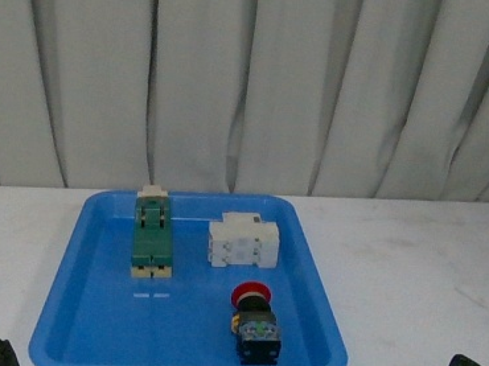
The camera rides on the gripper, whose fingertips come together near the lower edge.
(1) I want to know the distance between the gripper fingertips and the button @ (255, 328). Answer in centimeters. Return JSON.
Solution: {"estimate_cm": 36.5}
